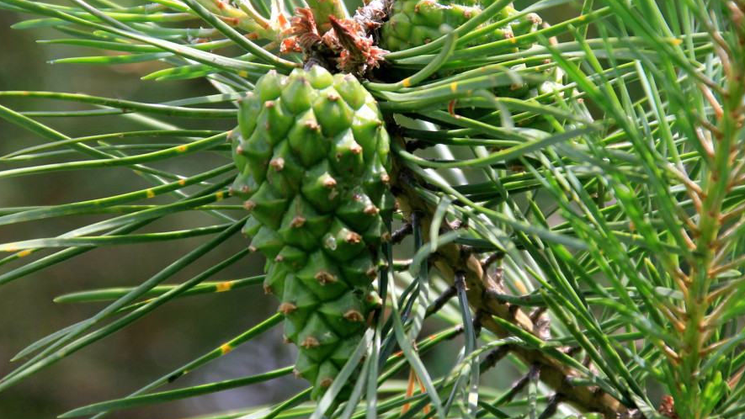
Depth comparison of the pine tree stem at x=499, y=308 and the green pine cone at x=314, y=207: the farther is the pine tree stem.
The straight-line distance between the pine tree stem at x=499, y=308 and the green pine cone at x=314, y=207 is 4.4 cm.
Of point x=603, y=401 and point x=321, y=298, the lower depth value goes to point x=321, y=298.
Along the camera's viewing axis, point x=322, y=340 is 15.0 cm out.
The depth of point x=371, y=171 is 15.0 cm.
The distance separating point x=322, y=340 and point x=603, y=401 is roughly 5.6 cm.
